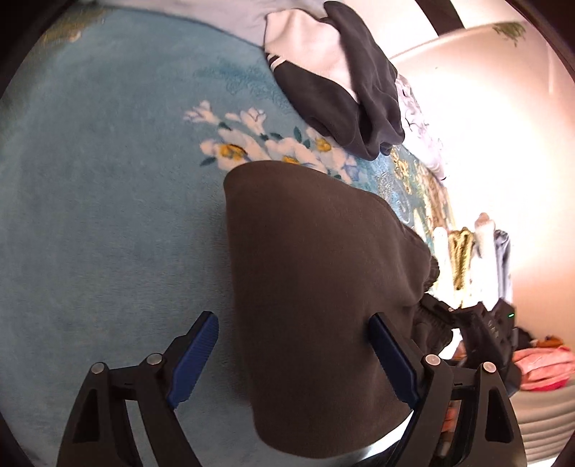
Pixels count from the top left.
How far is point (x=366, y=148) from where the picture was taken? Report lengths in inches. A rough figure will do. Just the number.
12

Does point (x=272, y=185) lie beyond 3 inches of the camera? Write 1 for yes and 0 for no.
1

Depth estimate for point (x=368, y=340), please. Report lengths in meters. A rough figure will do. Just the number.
0.11

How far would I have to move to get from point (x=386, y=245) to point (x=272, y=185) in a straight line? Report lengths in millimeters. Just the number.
89

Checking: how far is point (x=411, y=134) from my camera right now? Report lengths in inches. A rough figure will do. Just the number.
20

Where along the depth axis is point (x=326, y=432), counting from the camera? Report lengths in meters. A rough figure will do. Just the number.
0.09

